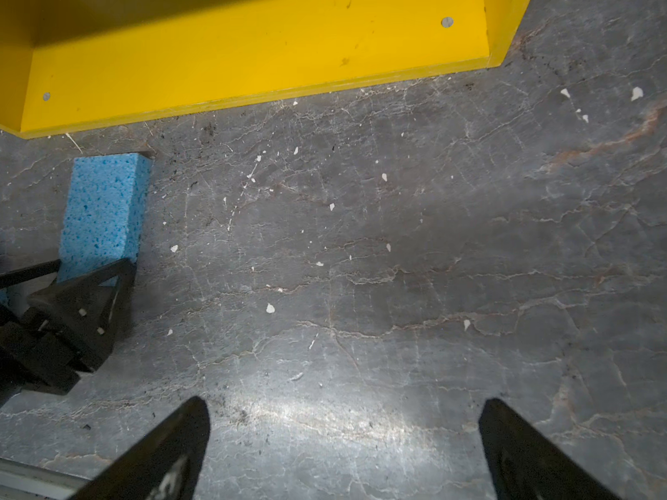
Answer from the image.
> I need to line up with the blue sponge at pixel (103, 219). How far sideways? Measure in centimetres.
Left 23 cm
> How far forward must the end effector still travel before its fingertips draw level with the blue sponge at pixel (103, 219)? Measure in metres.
0.19 m
